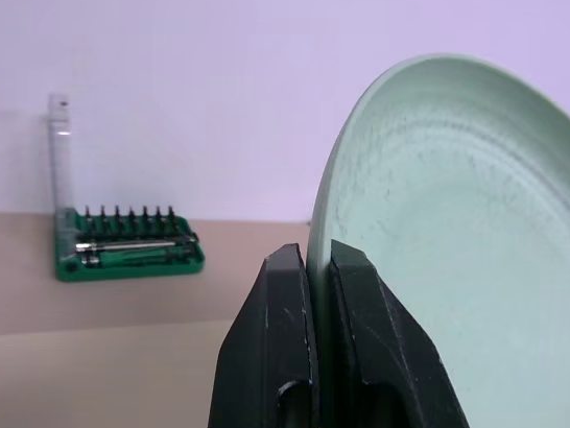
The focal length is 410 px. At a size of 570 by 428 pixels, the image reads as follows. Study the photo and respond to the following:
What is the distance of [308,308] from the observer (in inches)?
2.76

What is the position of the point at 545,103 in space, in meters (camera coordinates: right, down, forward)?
(0.110, -0.046, 0.176)

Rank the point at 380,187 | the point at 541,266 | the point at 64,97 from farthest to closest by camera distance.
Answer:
the point at 64,97, the point at 541,266, the point at 380,187

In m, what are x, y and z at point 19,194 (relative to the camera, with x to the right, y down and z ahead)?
(-0.300, -0.022, 0.454)

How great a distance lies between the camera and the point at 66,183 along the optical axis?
458 millimetres

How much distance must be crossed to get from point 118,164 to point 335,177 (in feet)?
1.439

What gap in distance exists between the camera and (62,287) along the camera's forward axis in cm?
38.3

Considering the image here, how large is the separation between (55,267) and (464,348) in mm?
379

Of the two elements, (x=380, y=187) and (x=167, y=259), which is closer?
(x=380, y=187)

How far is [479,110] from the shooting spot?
171 millimetres

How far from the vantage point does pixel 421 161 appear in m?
0.152

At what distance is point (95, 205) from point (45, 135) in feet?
0.328

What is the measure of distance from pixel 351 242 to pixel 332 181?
1.28 inches

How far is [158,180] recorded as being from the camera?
50.9 cm

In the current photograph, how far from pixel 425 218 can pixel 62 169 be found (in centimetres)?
42.2

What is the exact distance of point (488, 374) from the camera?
0.444ft

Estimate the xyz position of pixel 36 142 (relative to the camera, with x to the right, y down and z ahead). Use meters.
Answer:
(-0.268, -0.077, 0.433)

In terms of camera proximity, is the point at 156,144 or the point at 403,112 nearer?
the point at 403,112

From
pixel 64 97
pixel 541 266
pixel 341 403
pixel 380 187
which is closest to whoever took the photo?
pixel 341 403

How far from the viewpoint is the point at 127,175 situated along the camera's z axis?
49.3cm

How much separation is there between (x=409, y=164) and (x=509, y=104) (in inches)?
2.46

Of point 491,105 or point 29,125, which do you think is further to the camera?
point 29,125

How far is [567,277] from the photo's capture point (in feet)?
0.599
